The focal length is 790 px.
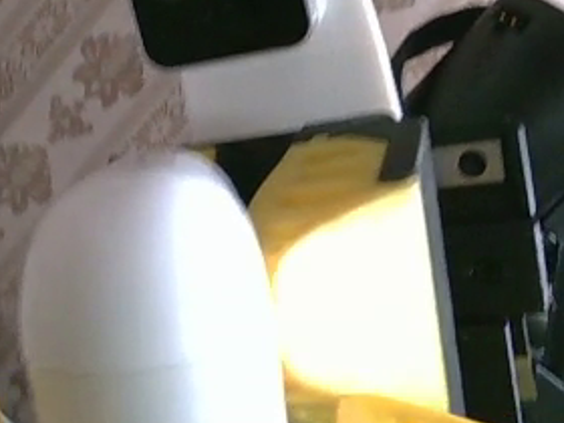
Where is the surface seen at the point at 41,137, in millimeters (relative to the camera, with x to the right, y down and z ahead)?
(-222, -67, 700)

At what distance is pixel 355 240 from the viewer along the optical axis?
107mm

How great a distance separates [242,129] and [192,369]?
0.103 meters

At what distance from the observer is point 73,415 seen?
0.279 ft

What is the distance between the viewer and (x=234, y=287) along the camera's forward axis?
89 mm

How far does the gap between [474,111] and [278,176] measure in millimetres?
116

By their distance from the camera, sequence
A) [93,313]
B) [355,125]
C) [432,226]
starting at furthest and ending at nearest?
[355,125]
[432,226]
[93,313]

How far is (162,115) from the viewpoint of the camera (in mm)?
697

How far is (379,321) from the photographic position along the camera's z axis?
108mm

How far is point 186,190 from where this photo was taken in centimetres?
9.2

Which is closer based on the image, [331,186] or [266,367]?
[266,367]

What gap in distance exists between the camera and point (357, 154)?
0.457 feet

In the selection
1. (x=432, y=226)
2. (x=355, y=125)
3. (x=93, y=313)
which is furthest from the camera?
(x=355, y=125)

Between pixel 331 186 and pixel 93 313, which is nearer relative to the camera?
pixel 93 313

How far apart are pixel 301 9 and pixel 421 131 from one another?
43mm

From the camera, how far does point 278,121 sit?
0.587 feet

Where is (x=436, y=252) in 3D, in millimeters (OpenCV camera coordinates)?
(23, 6, 124)

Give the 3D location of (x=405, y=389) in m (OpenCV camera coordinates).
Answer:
(0.016, 0.023, 0.110)

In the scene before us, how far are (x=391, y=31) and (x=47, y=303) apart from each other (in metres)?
0.631

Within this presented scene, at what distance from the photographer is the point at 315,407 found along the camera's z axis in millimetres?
105

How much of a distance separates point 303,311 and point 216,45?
89mm

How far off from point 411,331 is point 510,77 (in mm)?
144
